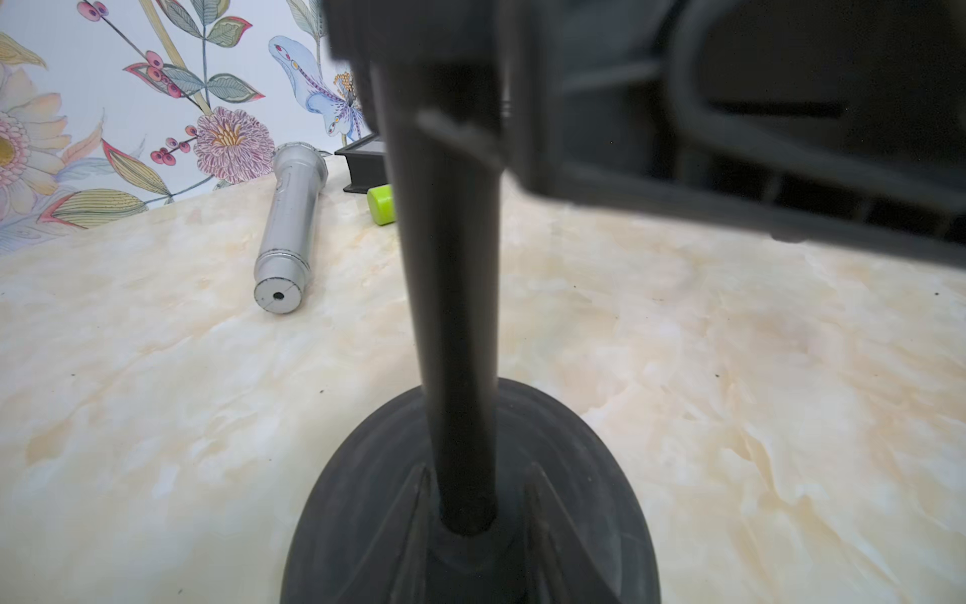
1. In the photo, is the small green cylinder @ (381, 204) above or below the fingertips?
Above
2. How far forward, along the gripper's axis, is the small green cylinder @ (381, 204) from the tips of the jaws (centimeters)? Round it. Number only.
23
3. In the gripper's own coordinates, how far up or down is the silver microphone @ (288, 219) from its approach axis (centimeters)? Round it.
up 2
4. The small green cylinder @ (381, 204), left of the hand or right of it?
left
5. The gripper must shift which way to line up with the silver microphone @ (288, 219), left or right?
left
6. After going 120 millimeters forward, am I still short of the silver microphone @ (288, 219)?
Yes
